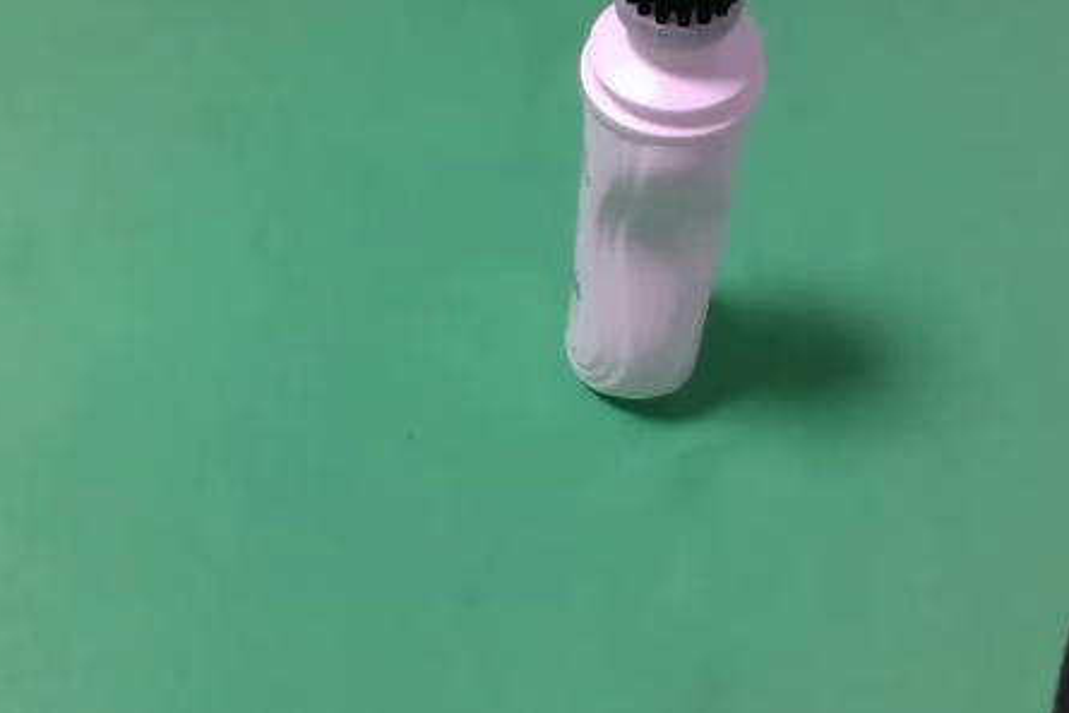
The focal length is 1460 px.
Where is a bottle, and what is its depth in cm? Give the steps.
Pixel: (671, 56)
Edges: (584, 151), (738, 159)
Span in pixels = sqrt((738 - 584)**2 + (159 - 151)**2) = 154 px
Actual span ~ 3.4 cm
Depth = focal length * actual span / span in pixels = 1460 * 3.4 / 154 = 32.2 cm
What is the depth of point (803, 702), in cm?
35.5
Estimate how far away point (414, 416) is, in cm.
40.6
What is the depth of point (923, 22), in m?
0.478
